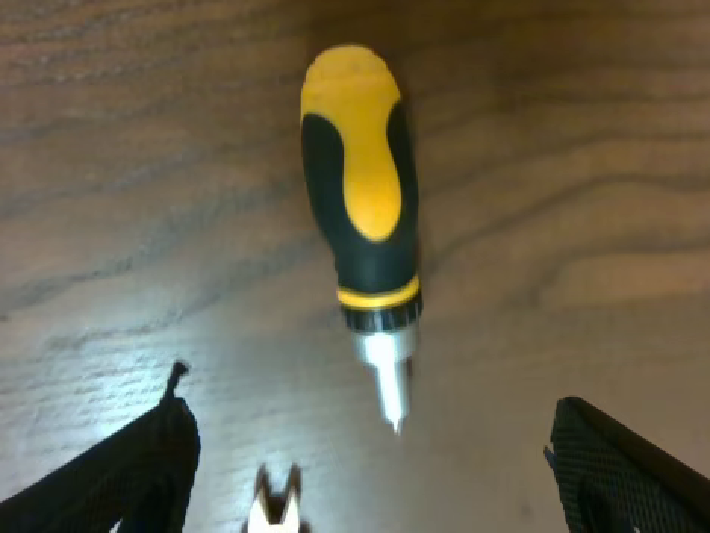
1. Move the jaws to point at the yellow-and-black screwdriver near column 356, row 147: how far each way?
0.004 metres to the left; 0.046 metres up.
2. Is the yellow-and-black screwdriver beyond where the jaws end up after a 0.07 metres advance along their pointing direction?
Nope.
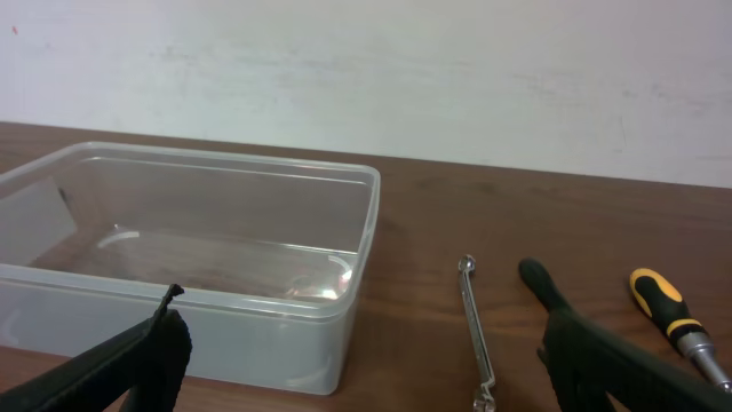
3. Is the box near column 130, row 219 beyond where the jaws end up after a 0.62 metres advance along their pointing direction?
Nope.
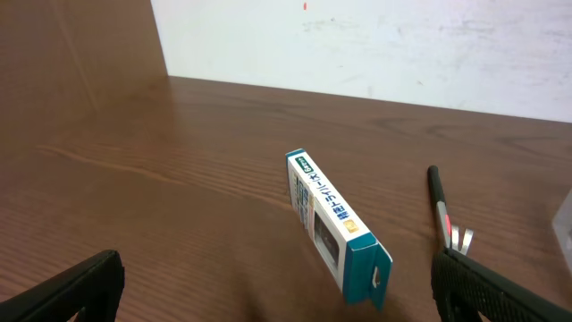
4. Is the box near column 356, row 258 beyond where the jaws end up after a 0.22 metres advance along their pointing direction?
Nope.
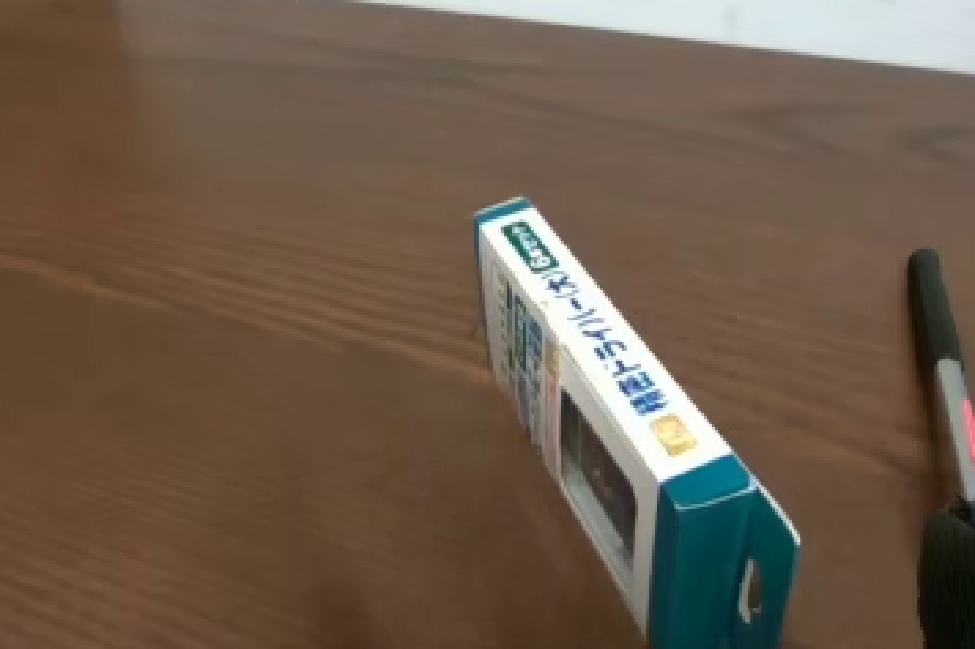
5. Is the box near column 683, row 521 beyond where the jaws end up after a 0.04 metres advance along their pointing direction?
Yep.
